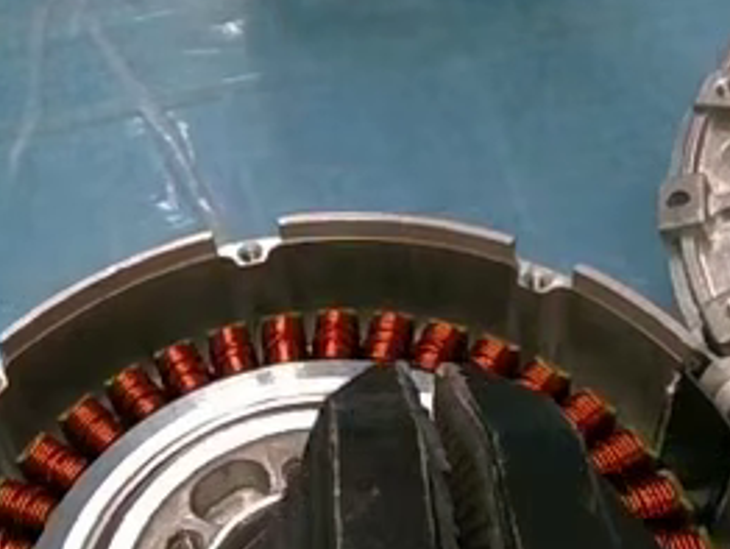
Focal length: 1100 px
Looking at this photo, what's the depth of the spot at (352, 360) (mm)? 126 mm
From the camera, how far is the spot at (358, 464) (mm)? 76 mm
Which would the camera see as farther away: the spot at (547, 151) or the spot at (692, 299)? the spot at (547, 151)
